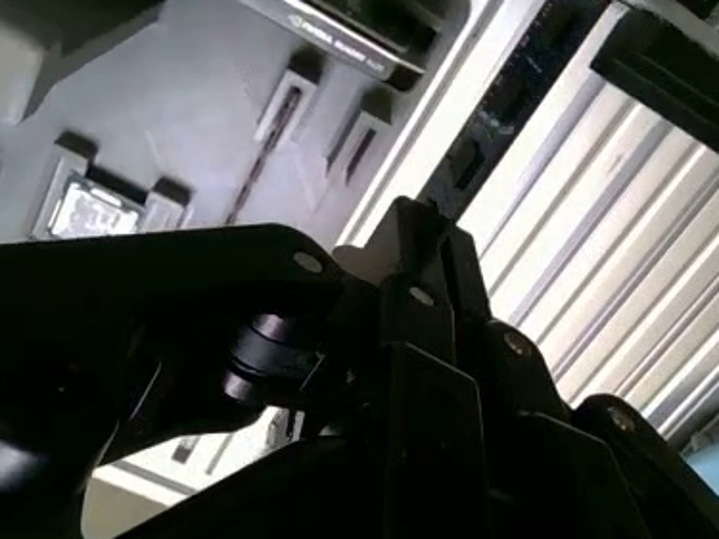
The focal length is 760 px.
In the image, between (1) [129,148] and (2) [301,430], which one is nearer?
(2) [301,430]

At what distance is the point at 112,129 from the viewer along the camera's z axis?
0.350m

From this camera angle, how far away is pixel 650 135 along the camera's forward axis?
35.1 cm

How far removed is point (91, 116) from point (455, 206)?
0.246 m

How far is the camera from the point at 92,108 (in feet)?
1.136

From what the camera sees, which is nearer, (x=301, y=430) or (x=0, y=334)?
(x=0, y=334)

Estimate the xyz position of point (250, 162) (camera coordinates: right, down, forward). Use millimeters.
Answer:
(-51, -50, 356)

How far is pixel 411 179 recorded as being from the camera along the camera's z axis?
365 millimetres

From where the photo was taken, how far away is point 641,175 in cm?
36.0

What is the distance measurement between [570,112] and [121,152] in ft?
0.684

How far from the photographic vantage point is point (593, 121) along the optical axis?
0.349m

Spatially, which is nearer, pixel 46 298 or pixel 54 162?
pixel 46 298

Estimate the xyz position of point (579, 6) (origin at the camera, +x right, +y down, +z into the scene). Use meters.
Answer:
(0.040, -0.048, 0.136)

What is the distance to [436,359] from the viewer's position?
0.326ft

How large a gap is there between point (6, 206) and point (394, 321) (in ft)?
1.028

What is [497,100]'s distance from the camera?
0.149 meters

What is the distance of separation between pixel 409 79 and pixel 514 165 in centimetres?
10.8

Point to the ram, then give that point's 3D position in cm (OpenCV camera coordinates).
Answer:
(518, 77), at (3.1, -3.7, 14.6)
